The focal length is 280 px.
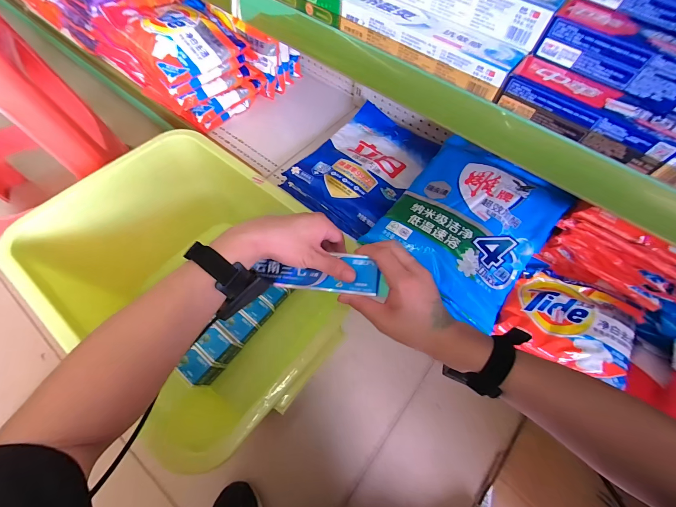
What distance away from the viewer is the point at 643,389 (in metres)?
0.469

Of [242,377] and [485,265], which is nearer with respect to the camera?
[485,265]

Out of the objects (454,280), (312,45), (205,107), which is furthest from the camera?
(312,45)

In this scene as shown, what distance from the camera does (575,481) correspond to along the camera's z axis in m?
0.520

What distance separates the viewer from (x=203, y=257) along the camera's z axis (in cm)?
30.3

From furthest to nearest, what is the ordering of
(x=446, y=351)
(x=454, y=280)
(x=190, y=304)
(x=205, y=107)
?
(x=205, y=107) > (x=454, y=280) > (x=446, y=351) > (x=190, y=304)

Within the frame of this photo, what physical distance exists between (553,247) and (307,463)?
63.0cm

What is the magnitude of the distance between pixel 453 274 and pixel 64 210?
659 millimetres

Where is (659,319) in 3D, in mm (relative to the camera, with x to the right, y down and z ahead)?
(538, 111, 477)

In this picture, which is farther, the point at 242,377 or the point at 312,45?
the point at 312,45

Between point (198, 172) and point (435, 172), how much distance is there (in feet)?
1.609

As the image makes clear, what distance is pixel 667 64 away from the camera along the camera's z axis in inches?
9.59

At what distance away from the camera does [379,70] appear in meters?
1.004

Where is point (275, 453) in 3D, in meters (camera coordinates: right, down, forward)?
(-0.121, 0.388, 0.553)

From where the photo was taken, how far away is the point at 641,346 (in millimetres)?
471

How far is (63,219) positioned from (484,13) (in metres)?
0.660

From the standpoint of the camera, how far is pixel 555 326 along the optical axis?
0.453 meters

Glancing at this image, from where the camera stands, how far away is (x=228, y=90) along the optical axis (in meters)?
0.732

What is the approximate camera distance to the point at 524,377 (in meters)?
0.276

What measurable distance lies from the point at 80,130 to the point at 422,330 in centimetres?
74.6

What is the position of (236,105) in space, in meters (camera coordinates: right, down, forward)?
(-0.270, -0.395, 0.757)

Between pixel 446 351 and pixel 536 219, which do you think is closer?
pixel 446 351

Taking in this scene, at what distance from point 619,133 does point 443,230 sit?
0.264 m
